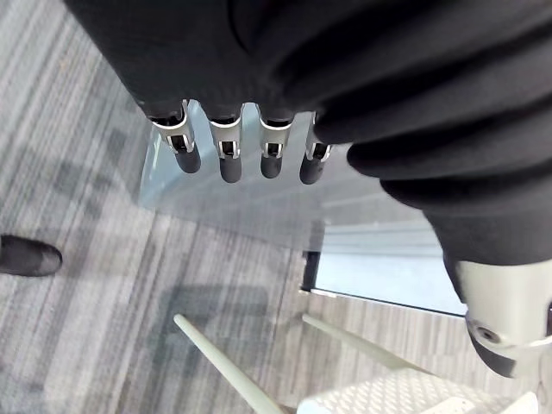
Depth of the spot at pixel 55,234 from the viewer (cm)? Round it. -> approximately 50 cm
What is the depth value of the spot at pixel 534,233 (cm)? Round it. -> approximately 10 cm
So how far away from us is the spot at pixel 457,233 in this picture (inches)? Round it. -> approximately 5 in
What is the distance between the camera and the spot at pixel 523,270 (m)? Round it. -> approximately 0.12 m
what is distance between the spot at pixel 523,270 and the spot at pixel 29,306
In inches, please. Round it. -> approximately 28 in
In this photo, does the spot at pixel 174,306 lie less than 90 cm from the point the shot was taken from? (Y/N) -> Y
